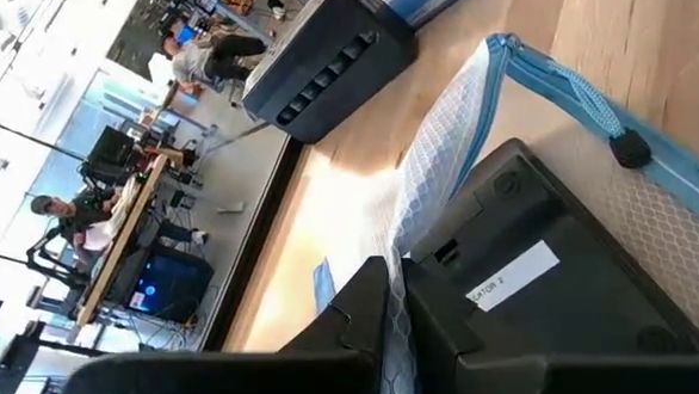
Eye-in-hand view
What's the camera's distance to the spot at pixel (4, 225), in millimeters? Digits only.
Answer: 3191
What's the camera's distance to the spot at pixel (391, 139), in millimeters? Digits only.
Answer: 344
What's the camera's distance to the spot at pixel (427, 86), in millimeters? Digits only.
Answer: 334
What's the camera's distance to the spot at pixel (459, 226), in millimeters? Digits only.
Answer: 223
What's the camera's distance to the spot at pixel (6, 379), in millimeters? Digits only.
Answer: 2570
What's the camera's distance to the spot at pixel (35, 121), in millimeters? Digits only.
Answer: 3523
